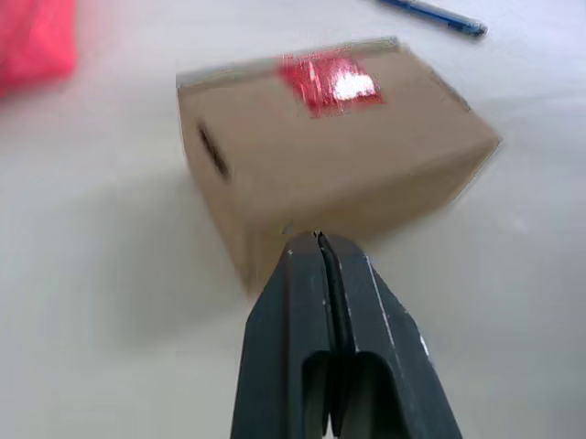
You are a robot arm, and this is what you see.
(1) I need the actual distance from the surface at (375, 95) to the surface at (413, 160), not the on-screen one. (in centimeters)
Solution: 4.5 cm.
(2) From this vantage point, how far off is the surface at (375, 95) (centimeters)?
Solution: 18.0 cm.
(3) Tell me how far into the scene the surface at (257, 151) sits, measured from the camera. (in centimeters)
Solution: 15.0 cm.
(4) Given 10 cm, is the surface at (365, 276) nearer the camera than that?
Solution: Yes.
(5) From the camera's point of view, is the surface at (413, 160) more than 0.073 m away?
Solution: Yes.
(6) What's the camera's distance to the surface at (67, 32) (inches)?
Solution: 9.4 in.
